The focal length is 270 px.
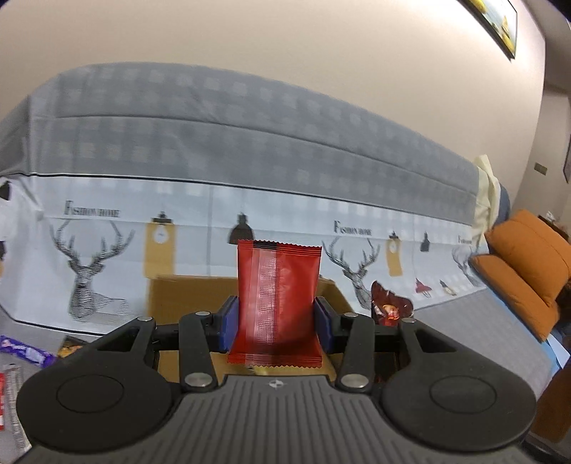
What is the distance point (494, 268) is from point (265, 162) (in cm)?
105.8

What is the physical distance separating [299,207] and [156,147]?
341 mm

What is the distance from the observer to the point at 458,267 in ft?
2.862

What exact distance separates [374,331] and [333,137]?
0.591 metres

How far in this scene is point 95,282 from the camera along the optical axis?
0.401 metres

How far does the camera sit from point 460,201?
0.848 meters

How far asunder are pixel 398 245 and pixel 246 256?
0.683m

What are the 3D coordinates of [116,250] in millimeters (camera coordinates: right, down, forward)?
(-314, 22, 439)

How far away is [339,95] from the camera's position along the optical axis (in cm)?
70.1

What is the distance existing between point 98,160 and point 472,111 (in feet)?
4.537

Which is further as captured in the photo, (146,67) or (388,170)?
(388,170)

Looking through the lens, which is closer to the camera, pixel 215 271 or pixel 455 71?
pixel 215 271

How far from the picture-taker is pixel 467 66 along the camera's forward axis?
2.473 feet

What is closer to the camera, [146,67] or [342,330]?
[342,330]

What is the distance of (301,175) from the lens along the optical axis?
593 millimetres

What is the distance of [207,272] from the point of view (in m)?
0.505

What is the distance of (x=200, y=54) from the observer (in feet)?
1.781

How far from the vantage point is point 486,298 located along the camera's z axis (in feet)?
2.508

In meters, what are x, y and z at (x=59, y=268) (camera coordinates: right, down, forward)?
(-0.428, 0.059, 0.376)

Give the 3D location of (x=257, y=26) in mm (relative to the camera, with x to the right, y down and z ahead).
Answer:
(-61, -573, 545)

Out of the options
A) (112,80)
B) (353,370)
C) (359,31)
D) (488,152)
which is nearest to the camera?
(353,370)

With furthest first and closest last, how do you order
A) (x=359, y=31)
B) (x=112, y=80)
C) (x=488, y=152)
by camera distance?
(x=488, y=152) → (x=359, y=31) → (x=112, y=80)

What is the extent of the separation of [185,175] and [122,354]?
48.7 cm
